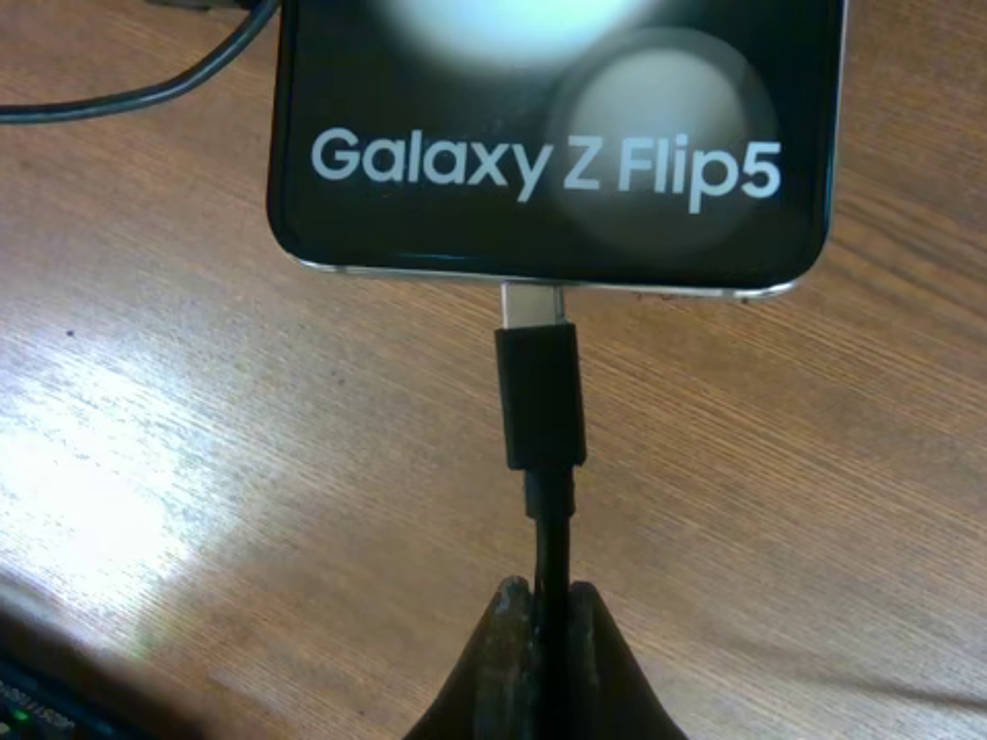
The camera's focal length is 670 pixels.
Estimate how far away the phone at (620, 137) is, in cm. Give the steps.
Physical size ~ 7.0 cm
Endpoints: (277, 116), (833, 151)
Size in pixels = sqrt((833 - 277)**2 + (151 - 116)**2) = 557 px
Depth = focal length * physical size / size in pixels = 670 * 7.0 / 557 = 8.4 cm
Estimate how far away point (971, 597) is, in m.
0.26
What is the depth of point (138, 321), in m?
0.32
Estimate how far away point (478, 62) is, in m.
0.08
